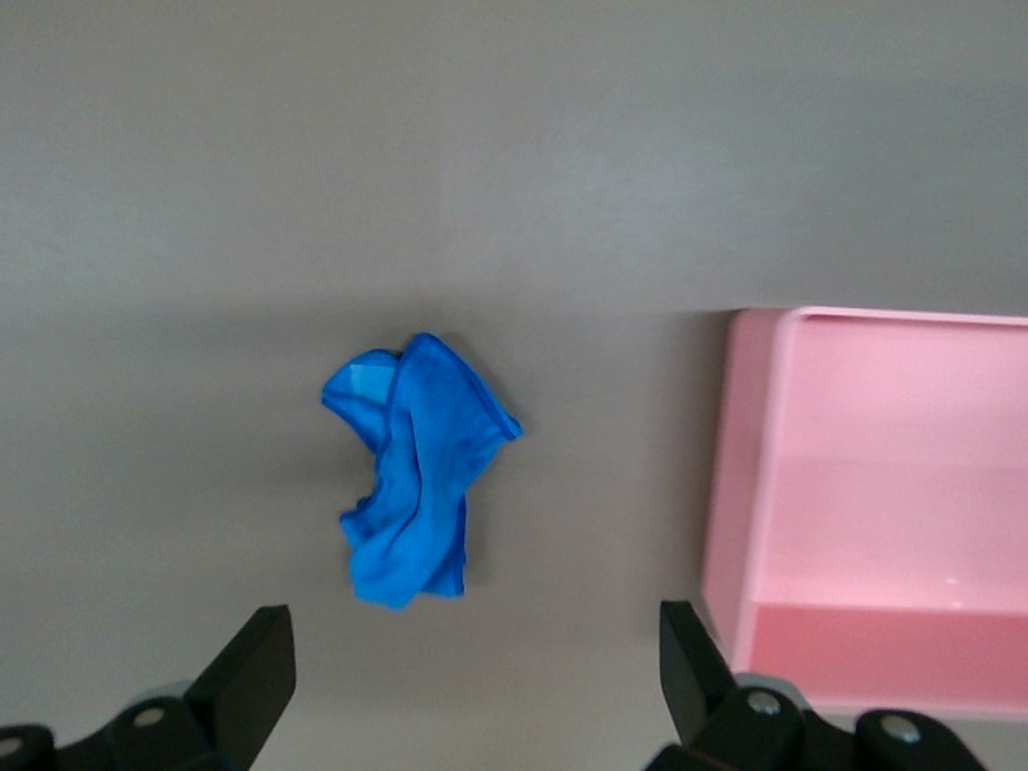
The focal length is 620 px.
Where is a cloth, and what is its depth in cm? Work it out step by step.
Pixel: (423, 410)
Edge pixels: (411, 341), (448, 597)
Size in pixels = sqrt((448 - 411)^2 + (597 - 341)^2) = 259 px
True size ≈ 18.0 cm
Depth = focal length * true size / size in pixels = 620 * 18.0 / 259 = 43.1 cm
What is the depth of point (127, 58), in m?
0.38
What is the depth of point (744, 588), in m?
0.36
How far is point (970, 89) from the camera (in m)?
0.38
